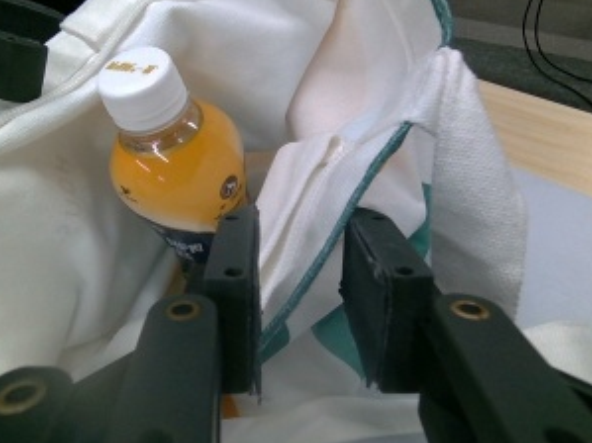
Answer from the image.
distance camera point (264,82)
A rough figure will do. Tell me briefly. The depth is 20 cm.
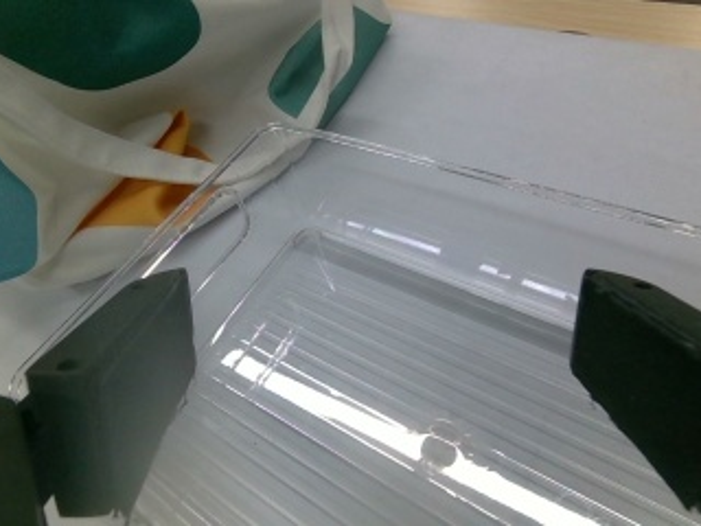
distance camera point (450,316)
A rough figure will do. Tell me briefly. The depth is 24 cm.
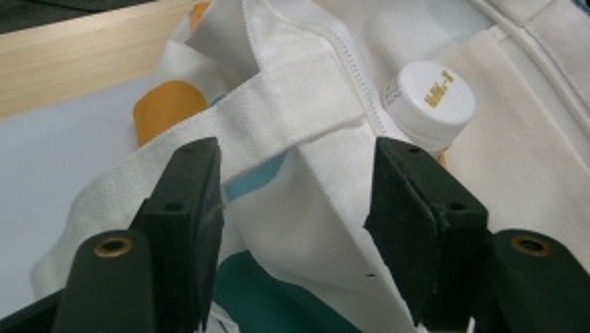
distance camera point (314,37)
A rough figure will do. Tell me briefly. The depth is 14 cm.
